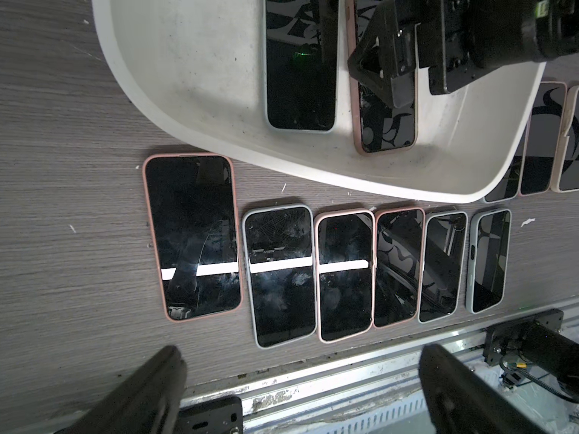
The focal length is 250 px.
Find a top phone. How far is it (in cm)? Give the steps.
Position in the image: (302, 22)
Edges: (264, 65), (336, 66)
Apparent size = √((336 − 264)² + (66 − 65)²) = 72 px
Physical size ≈ 7.0 cm
Distance from the camera = focal length × physical size / apparent size = 250 × 7.0 / 72 = 24.3 cm
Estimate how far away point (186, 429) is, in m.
0.26
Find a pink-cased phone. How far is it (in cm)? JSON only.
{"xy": [181, 154], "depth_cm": 22.0}
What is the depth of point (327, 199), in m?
0.28
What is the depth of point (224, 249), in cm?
24.9
